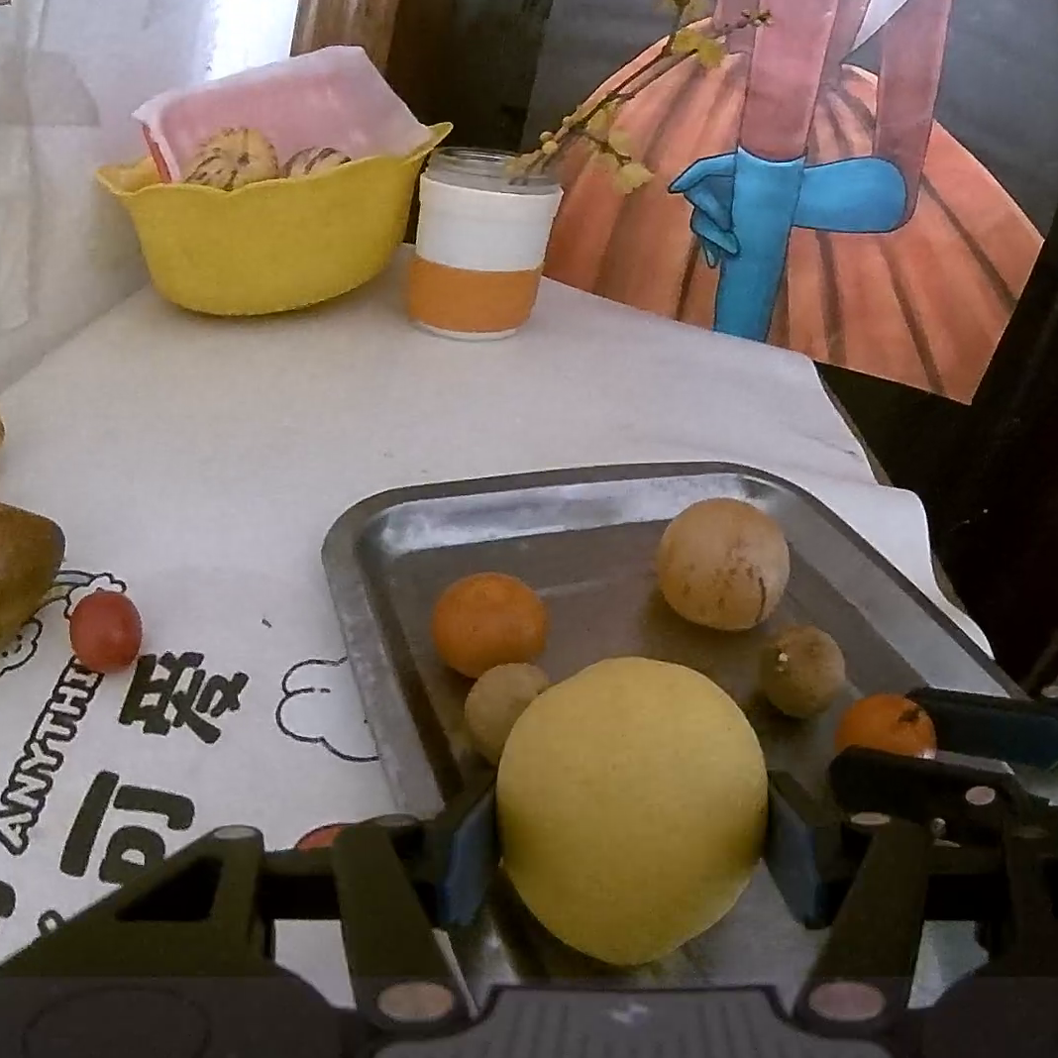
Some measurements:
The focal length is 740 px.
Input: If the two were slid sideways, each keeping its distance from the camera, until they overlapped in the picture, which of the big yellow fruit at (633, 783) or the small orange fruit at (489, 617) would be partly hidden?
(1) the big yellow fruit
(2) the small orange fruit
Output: 2
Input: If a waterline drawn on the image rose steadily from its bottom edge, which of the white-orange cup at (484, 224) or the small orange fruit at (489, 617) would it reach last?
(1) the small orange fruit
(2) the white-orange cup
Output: 2
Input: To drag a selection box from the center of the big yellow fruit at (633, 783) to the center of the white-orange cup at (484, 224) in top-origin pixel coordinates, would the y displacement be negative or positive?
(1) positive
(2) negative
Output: 2
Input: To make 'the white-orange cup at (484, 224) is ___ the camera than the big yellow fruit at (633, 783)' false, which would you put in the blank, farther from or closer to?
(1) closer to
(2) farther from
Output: 1
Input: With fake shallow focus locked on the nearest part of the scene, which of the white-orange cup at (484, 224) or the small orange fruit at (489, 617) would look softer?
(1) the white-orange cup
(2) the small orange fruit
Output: 1
